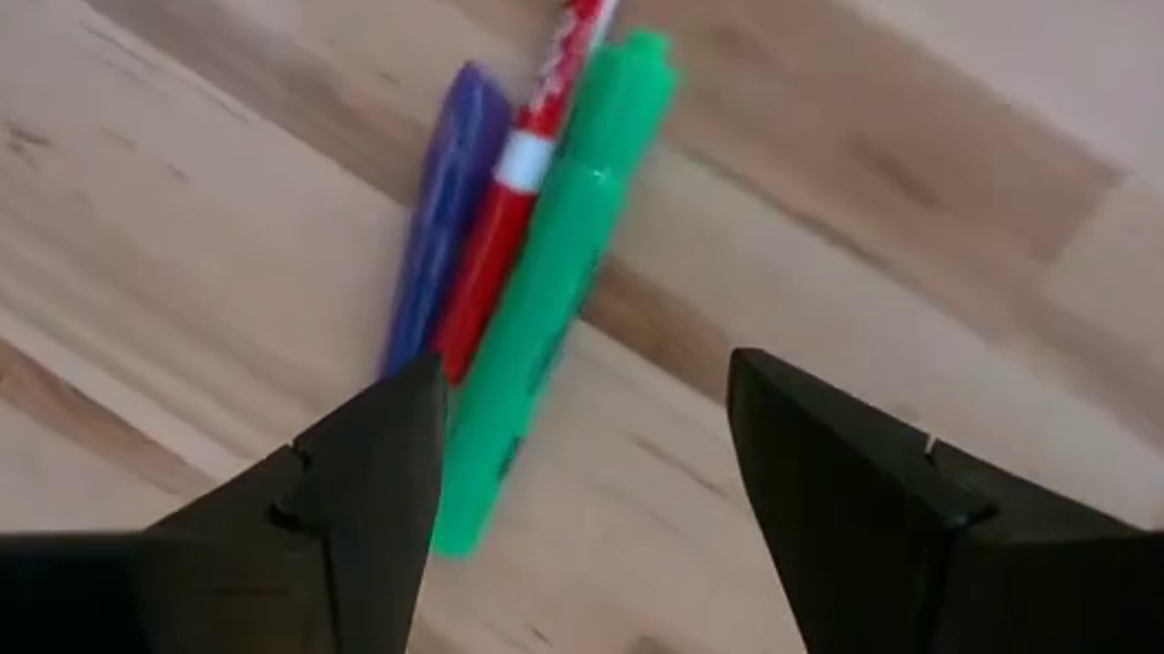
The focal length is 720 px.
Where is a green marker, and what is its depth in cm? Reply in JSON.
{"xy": [630, 78], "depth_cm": 14.7}
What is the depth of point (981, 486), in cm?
6.4
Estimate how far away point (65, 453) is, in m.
0.19
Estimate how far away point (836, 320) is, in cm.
15.7
